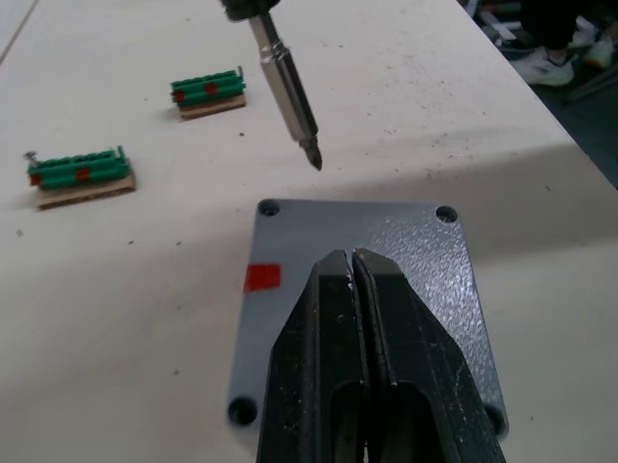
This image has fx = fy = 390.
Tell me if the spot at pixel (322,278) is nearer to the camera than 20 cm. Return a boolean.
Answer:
true
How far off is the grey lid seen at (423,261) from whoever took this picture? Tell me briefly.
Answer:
Looks like 12.4 cm.
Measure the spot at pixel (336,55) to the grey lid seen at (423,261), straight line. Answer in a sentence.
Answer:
I'd say 24.3 cm.
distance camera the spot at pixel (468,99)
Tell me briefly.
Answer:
Looks like 28.1 cm.
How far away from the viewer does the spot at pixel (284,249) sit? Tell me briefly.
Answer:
13.2 cm or so.
